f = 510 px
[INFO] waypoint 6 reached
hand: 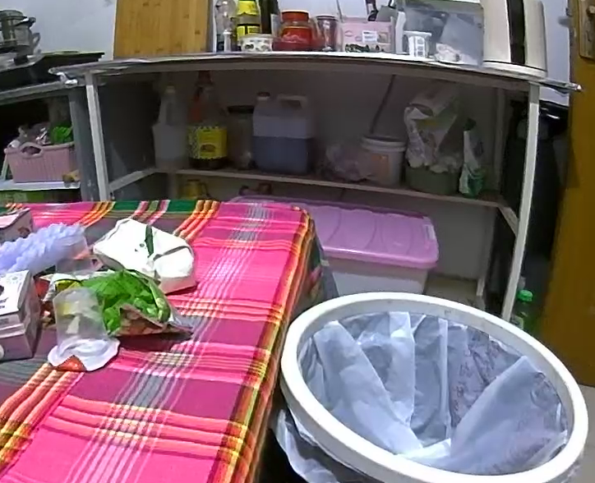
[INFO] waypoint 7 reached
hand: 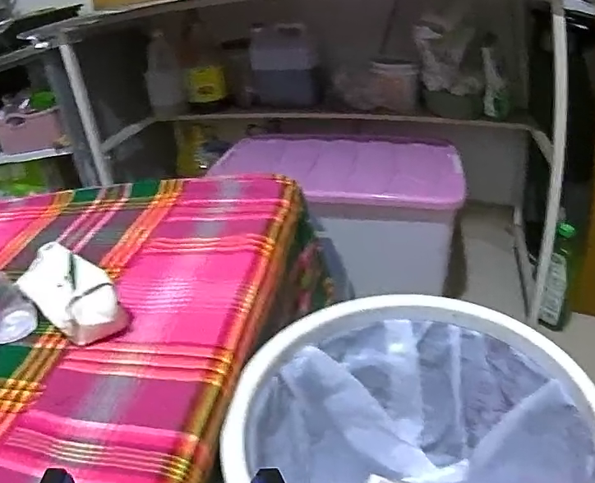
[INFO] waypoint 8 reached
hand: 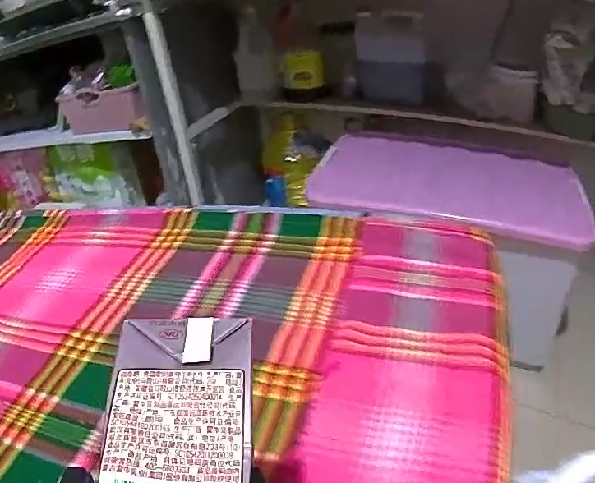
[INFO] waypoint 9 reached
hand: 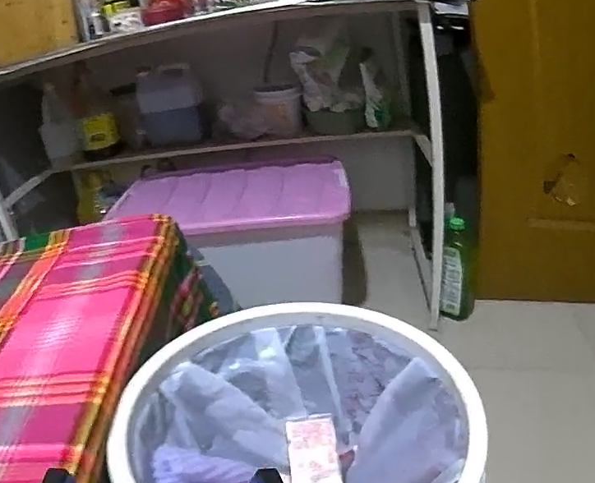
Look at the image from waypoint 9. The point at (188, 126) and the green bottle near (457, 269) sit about 29 inches from each other.
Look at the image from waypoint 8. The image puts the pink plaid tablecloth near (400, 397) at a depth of 10 inches.
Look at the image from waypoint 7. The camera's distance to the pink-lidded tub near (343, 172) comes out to 41 inches.
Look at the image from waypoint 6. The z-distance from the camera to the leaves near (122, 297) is 12 inches.
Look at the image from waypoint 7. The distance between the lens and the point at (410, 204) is 36 inches.
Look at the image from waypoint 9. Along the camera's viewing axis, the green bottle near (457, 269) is 44 inches out.
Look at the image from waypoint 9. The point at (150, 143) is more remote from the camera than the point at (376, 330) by 37 inches.
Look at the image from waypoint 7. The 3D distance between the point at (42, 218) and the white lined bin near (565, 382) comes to 21 inches.
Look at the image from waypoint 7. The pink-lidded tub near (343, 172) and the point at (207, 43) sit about 21 inches from each other.
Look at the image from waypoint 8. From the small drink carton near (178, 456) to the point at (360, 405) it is 6 inches.
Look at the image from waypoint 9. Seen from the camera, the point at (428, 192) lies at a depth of 51 inches.
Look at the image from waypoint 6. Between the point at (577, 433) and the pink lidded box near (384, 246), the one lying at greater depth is the pink lidded box near (384, 246).
